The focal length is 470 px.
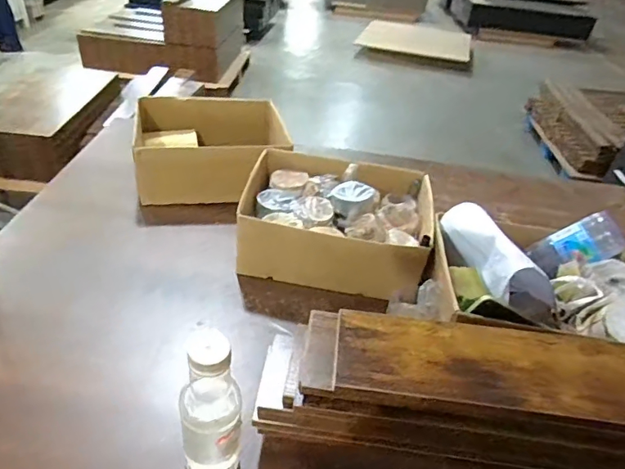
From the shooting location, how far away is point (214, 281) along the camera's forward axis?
30.88 inches

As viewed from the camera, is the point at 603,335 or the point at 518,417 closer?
the point at 518,417

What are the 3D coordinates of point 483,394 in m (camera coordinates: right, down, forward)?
(0.179, 0.170, 0.491)

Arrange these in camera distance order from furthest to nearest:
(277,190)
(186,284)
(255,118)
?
1. (255,118)
2. (277,190)
3. (186,284)

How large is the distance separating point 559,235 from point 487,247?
168 millimetres

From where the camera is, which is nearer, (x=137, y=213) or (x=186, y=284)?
(x=186, y=284)

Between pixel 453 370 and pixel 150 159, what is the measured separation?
668 millimetres

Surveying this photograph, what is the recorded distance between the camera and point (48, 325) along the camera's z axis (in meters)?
0.67

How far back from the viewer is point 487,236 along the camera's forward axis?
671 millimetres

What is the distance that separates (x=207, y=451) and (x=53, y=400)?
0.836ft

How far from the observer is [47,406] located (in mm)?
562

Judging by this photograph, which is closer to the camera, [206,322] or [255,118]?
[206,322]

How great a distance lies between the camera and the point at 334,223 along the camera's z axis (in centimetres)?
82.4

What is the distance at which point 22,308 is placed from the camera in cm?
68.1

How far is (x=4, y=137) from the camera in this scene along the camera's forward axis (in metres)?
2.05

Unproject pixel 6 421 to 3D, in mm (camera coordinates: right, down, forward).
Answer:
(-382, 232, 535)

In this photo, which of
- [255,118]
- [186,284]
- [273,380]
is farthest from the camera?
[255,118]

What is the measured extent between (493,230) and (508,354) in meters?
0.20

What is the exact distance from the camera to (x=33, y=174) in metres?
2.18

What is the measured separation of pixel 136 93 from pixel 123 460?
2342 millimetres

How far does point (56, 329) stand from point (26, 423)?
0.16 meters

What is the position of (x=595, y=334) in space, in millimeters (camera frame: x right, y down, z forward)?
(400, 145, 681)

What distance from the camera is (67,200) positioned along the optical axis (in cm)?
90.2
